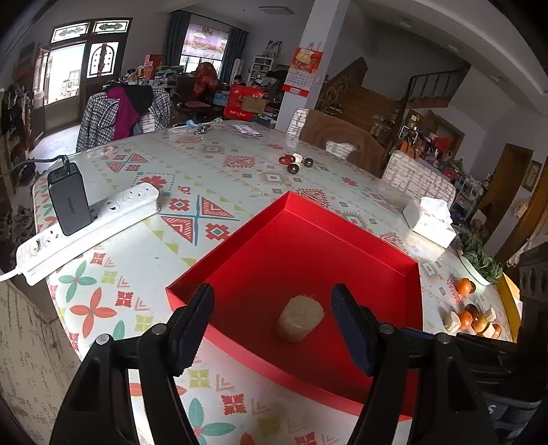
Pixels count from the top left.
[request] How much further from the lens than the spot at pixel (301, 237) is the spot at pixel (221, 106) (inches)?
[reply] 110.6 in.
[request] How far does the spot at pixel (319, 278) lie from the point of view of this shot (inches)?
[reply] 9.5 in.
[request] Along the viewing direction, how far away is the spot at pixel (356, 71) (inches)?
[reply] 125.2 in.
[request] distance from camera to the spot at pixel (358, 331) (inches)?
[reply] 3.0 in.
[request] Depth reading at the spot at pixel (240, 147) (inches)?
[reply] 20.9 in.
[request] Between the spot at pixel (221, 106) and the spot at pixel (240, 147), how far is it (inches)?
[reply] 130.2 in.
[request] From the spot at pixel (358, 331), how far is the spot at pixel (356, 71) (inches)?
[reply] 191.4 in.
